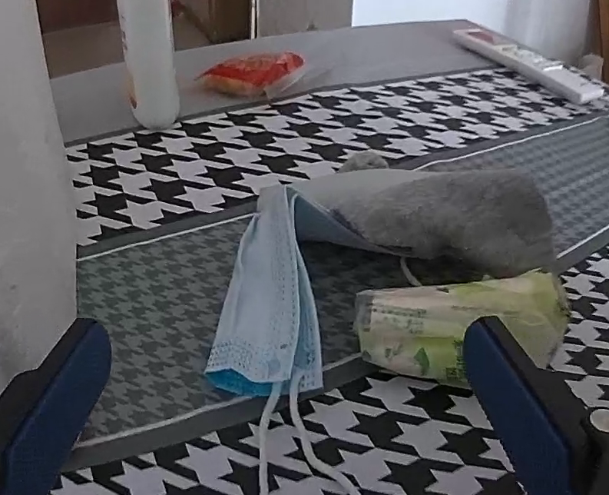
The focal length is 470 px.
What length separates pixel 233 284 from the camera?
0.652 feet

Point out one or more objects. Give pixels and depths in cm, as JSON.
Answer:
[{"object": "green tissue pack", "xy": [451, 323], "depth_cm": 16.8}, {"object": "grey cloth", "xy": [444, 216], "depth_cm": 18.9}, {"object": "blue face mask", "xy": [275, 293], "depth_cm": 18.4}]

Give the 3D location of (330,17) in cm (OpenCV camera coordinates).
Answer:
(9.3, -76.0, 143.9)

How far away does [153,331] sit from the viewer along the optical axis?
0.646 ft

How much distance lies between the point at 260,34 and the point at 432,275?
6.755 feet

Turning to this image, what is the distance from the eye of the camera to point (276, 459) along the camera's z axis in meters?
0.157

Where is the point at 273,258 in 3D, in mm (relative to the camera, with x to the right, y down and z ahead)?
(-12, 5, 191)

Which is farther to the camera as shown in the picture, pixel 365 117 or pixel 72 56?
pixel 72 56

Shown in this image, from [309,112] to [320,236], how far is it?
167mm

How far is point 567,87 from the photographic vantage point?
1.275 ft

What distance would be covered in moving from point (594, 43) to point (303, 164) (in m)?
2.368

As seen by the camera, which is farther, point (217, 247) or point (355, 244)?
point (217, 247)

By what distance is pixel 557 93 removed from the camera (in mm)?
408

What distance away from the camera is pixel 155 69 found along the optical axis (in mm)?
301

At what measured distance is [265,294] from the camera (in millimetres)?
186

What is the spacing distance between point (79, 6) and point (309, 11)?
2.531 m

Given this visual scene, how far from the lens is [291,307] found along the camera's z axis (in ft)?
0.585

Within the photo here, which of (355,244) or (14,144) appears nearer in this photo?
(14,144)
